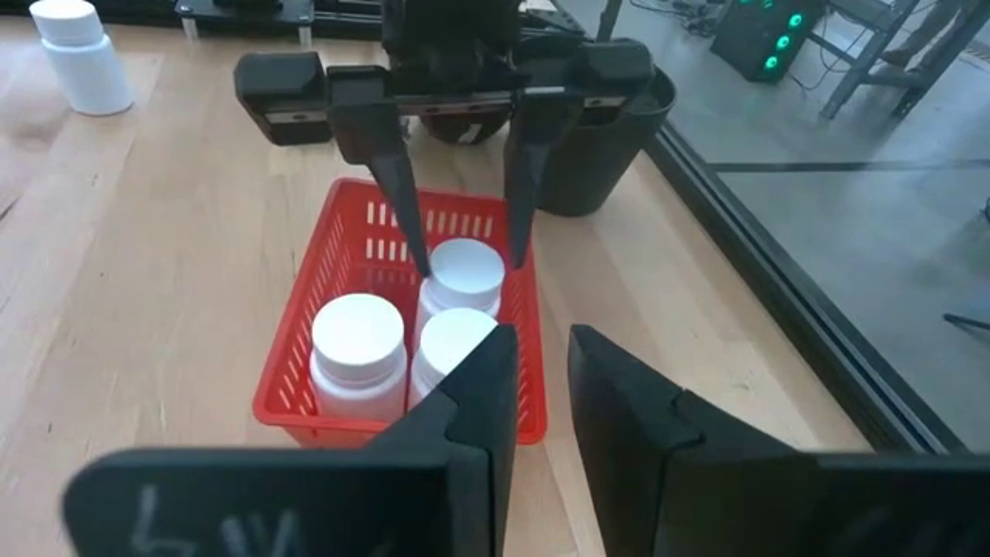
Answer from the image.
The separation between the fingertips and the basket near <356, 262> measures 9 inches.
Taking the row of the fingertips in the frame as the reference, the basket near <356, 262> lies above it.
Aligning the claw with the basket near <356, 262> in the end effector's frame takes 4 inches left and 2 inches down.
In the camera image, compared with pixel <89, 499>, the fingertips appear higher.
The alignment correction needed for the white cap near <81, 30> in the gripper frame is 12 inches left and 4 inches up.
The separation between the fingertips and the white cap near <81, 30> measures 17 inches.
